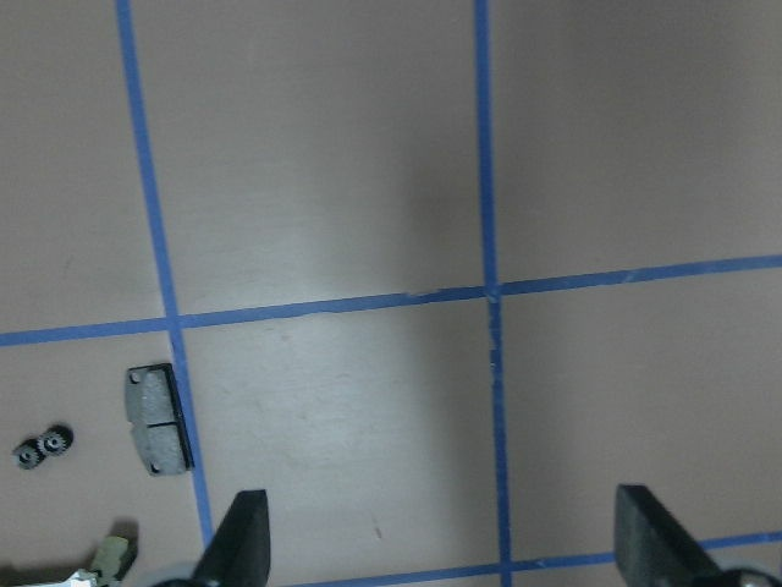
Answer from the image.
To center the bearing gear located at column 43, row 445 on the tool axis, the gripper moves 28.4 centimetres to the left and 8.8 centimetres down.
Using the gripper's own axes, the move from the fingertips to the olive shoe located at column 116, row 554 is 23.1 centimetres to the left, 17.5 centimetres down and 26.0 centimetres forward.
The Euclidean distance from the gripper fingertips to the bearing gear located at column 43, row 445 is 39.6 centimetres.
